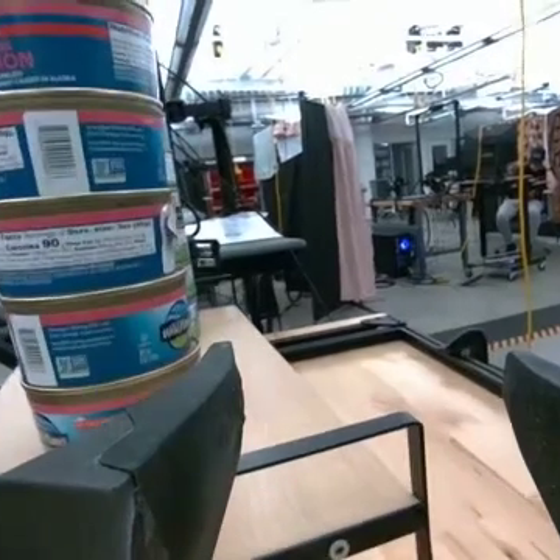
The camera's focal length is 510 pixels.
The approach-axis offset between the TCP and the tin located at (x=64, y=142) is 4.4 inches.
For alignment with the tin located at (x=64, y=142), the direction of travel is left.
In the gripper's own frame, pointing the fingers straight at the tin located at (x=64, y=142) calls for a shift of 4.6 inches left and 1.5 inches up.
